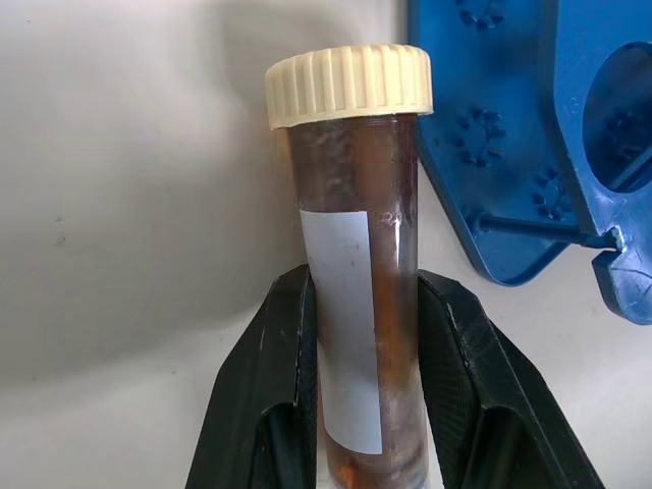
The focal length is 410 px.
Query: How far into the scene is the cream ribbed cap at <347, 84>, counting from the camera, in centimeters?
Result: 7
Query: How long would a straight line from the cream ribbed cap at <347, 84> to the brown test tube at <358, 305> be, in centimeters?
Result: 4
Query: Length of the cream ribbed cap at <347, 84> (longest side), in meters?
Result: 0.03
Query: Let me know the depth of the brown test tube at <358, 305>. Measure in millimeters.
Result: 82
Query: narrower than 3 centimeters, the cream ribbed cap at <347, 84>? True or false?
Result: true
